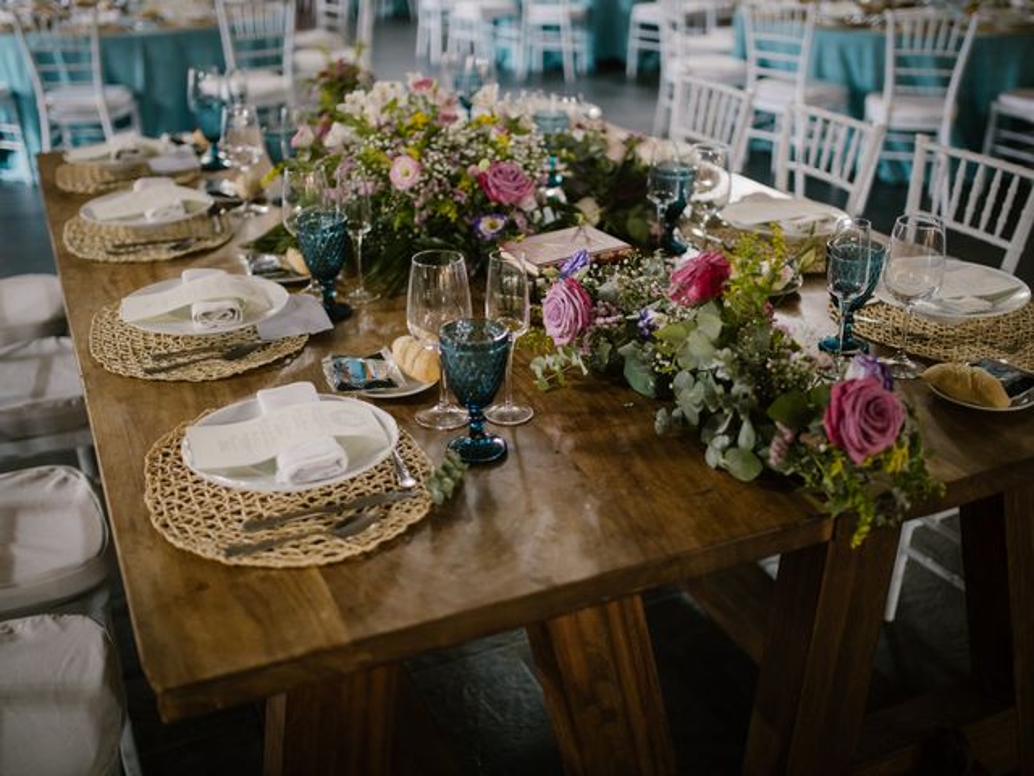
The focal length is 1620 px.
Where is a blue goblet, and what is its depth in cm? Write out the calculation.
Position in the image: (475, 380)
Endpoints: (472, 319), (479, 463)
Apparent span = √((479 − 472)² + (463 − 319)²) = 144 px
True span ≈ 17.2 cm
Depth = focal length × true span / apparent span = 1620 × 17.2 / 144 = 193.5 cm
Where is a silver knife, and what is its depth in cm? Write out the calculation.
Position in the image: (327, 510)
Endpoints: (241, 527), (417, 492)
Apparent span = √((417 − 241)² + (527 − 492)²) = 179 px
True span ≈ 20.3 cm
Depth = focal length × true span / apparent span = 1620 × 20.3 / 179 = 183.7 cm
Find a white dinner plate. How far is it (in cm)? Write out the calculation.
Position in the image: (269, 469)
Endpoints: (183, 459), (398, 442)
Apparent span = √((398 − 183)² + (459 − 442)²) = 216 px
True span ≈ 25.6 cm
Depth = focal length × true span / apparent span = 1620 × 25.6 / 216 = 192.0 cm
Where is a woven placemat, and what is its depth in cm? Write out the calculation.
Position in the image: (228, 510)
Endpoints: (147, 506), (425, 513)
Apparent span = √((425 − 147)² + (513 − 506)²) = 278 px
True span ≈ 32.0 cm
Depth = focal length × true span / apparent span = 1620 × 32.0 / 278 = 186.5 cm
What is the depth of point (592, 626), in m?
2.090
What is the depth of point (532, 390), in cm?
219.1
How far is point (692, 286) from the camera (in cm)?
197.7
